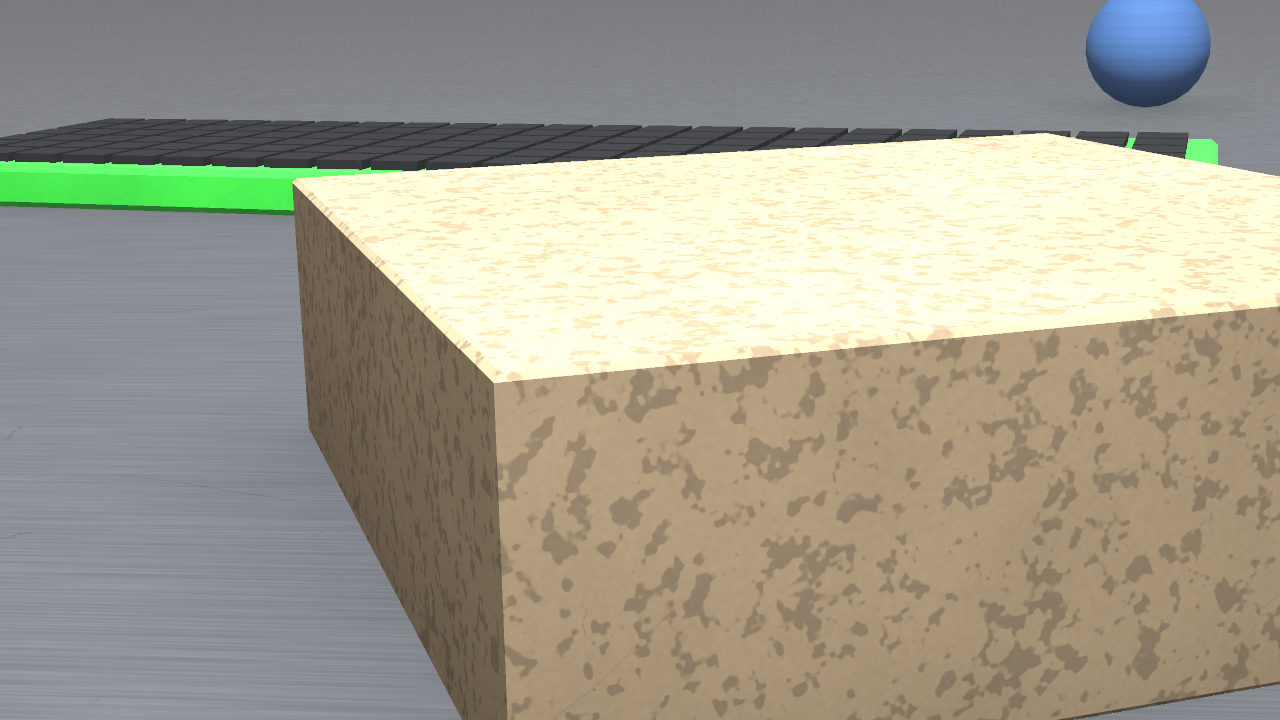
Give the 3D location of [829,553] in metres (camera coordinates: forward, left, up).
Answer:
(0.175, -0.019, -0.019)

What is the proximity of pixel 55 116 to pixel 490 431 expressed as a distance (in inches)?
31.54

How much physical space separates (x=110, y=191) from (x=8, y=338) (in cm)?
19.3

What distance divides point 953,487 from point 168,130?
528 mm

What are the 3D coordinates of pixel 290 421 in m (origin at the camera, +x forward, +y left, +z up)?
(0.316, 0.063, -0.011)

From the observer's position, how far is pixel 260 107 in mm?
926

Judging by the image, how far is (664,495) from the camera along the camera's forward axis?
168 mm

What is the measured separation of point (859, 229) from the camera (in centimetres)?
23.4

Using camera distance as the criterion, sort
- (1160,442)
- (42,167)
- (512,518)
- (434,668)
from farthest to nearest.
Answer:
(42,167) → (434,668) → (1160,442) → (512,518)

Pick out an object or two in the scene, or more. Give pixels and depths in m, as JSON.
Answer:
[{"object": "ball", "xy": [1148, 50], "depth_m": 0.799}]

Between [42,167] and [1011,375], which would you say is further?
[42,167]

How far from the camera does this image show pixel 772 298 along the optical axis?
0.191 meters

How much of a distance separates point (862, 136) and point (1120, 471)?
41.3cm

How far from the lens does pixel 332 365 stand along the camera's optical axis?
0.884 feet

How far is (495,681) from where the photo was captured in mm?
172

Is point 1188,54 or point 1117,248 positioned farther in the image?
point 1188,54

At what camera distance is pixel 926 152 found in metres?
0.314

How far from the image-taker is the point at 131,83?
43.61 inches
